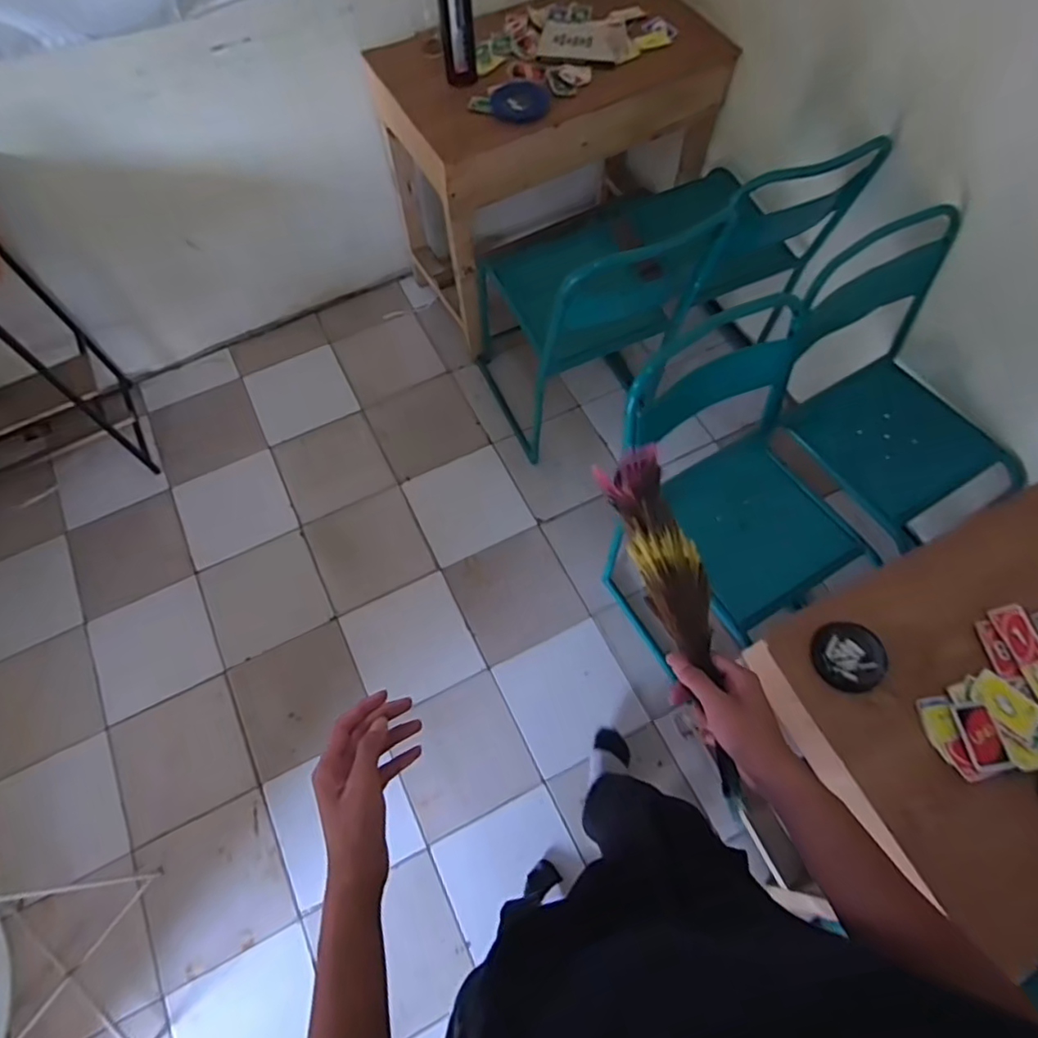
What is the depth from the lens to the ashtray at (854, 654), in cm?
86.6
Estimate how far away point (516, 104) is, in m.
1.38
